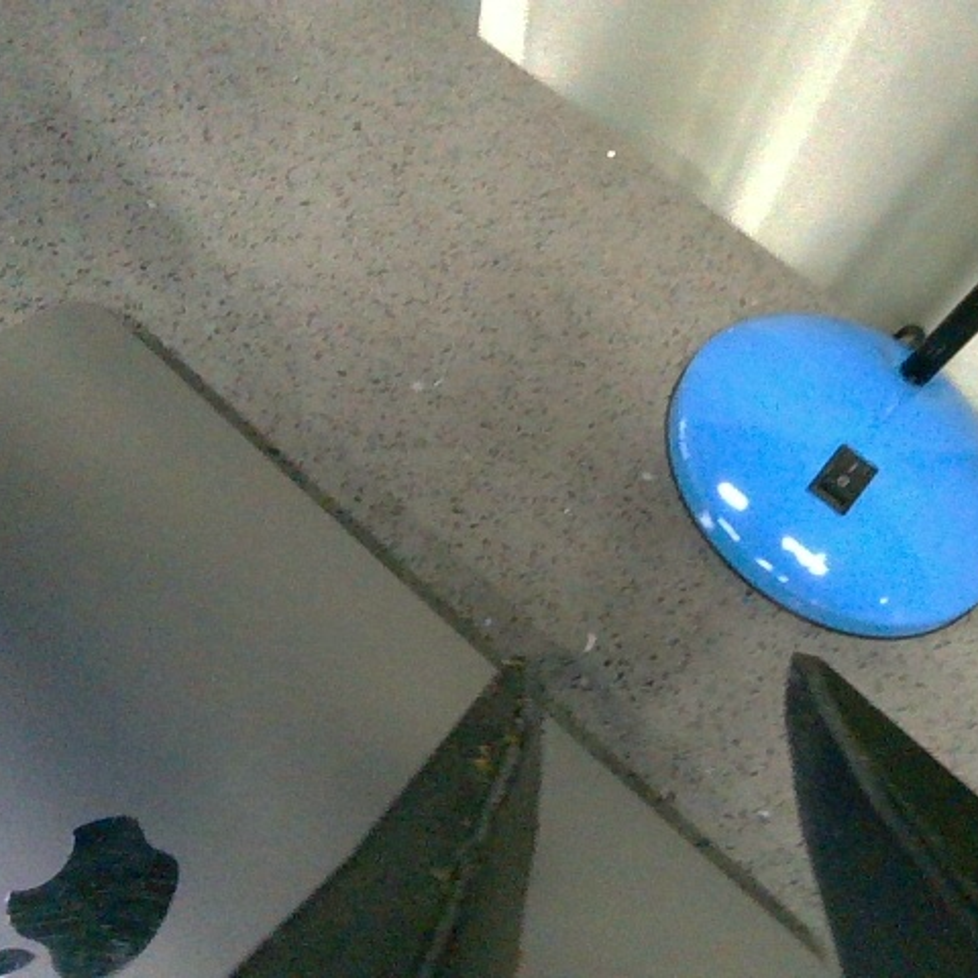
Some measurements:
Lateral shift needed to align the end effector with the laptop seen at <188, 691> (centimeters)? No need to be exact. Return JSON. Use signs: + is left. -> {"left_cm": 11}
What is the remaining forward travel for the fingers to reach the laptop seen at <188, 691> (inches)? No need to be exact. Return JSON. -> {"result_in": 3}
